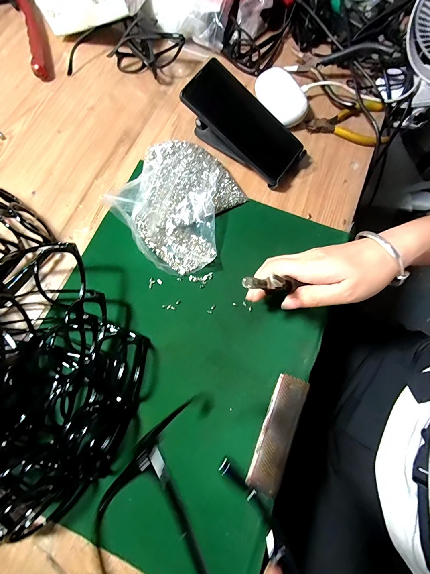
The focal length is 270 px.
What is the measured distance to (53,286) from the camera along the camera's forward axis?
345 millimetres

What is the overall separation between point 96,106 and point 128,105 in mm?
51

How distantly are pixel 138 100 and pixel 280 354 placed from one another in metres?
0.44

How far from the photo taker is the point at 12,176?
1.287 feet

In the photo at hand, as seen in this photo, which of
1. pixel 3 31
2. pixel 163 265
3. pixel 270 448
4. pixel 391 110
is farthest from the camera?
pixel 3 31

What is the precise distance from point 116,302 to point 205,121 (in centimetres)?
25.5

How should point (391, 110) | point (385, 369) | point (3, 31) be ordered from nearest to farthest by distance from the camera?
1. point (385, 369)
2. point (391, 110)
3. point (3, 31)

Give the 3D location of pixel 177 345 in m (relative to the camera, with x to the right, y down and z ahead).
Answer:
(-0.044, 0.069, 0.323)

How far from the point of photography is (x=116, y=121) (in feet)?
1.39

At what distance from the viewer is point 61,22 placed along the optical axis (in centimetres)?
43.2

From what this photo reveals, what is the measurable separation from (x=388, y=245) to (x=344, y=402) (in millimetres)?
310

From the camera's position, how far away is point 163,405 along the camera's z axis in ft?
0.98

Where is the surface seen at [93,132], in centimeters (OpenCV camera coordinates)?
(-18.5, -23.5, 41.7)

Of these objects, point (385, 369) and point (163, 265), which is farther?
point (385, 369)

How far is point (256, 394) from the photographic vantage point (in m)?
0.31

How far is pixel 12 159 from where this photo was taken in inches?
15.80

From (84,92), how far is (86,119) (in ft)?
0.19

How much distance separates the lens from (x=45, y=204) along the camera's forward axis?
380 millimetres

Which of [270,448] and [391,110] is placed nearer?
[270,448]

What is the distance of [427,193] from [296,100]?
20.70 inches

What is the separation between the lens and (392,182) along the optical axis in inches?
33.42

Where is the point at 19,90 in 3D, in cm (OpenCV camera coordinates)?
(-31.2, -31.3, 43.7)
